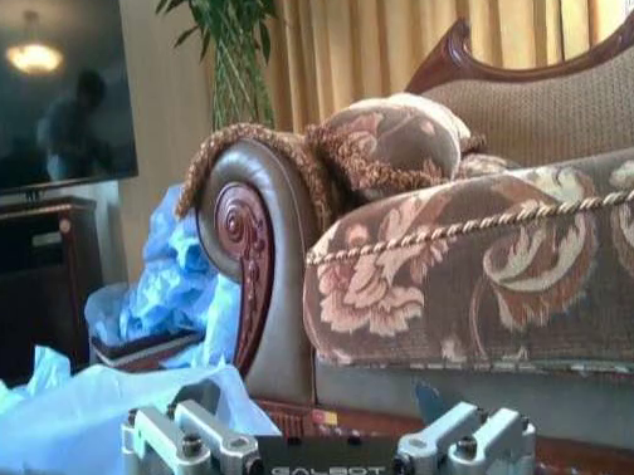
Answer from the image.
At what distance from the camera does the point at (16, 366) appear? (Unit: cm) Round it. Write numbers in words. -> One hundred seventy-one centimetres
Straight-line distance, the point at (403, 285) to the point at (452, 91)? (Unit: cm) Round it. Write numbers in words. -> One hundred two centimetres
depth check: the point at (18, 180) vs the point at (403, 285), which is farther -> The point at (18, 180)
